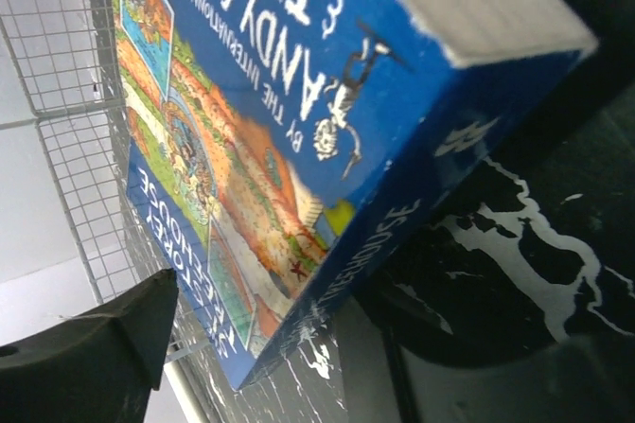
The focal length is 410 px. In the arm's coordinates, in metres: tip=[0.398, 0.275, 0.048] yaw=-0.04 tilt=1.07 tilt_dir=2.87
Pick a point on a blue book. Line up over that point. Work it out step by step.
Blue book: at (321, 111)
Going straight down, the gripper lands at: (325, 250)
Offset right in the image: about 0.044 m
Offset up in the image: about 0.081 m
Image right, in the arm's axes = (cos(yaw), sin(yaw)) = (cos(-0.04), sin(-0.04)) = (0.999, -0.040)
Image up, in the arm's axes = (-sin(yaw), cos(yaw)) = (0.040, 0.999)
Move = offset right * image right + offset up * image up = 0.044 * (0.999, -0.040) + 0.081 * (0.040, 0.999) = (0.047, 0.079) m
Goal = tip + move = (0.398, 0.275) + (0.047, 0.079) = (0.445, 0.354) m
Length of the move = sqrt(0.047^2 + 0.079^2) = 0.092 m
Lined up to begin with (within 0.02 m)? 0.092 >= 0.02, so no
